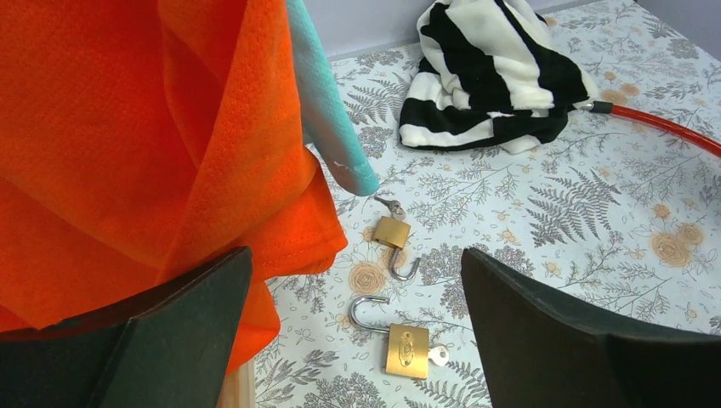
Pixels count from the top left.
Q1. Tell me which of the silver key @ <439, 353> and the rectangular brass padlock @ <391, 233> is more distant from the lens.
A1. That's the rectangular brass padlock.

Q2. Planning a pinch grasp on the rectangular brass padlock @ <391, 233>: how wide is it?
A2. Approximately 3.7 cm.

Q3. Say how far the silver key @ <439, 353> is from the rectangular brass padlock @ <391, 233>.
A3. About 13.6 cm, straight-line.

